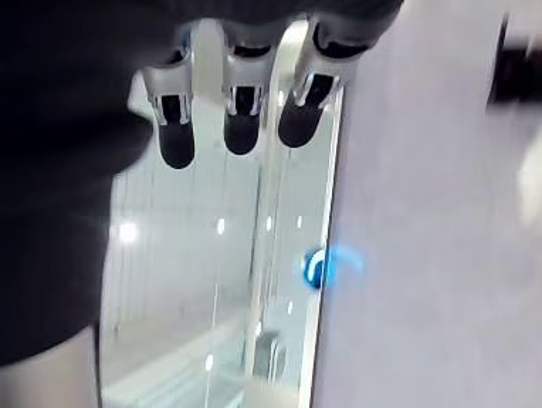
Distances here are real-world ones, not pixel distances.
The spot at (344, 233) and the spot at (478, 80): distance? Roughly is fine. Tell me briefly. Looks like 18 cm.
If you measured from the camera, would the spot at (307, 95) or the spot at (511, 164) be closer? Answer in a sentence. It's the spot at (307, 95).
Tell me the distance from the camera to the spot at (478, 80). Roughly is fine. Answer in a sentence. That's 45 cm.
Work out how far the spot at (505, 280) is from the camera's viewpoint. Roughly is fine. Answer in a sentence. The depth is 43 cm.
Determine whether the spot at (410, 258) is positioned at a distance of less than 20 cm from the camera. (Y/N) N
